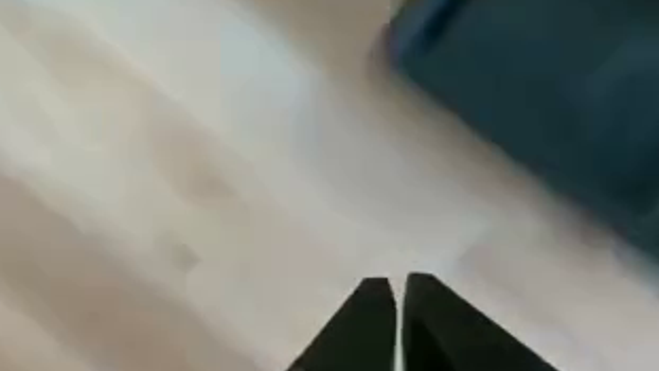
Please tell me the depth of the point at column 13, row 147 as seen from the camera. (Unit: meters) around 0.23 m
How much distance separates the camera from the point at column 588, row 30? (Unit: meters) around 0.25 m
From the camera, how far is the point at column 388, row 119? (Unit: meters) around 0.24 m
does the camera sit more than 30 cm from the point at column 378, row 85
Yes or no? no
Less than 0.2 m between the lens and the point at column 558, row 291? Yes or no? no
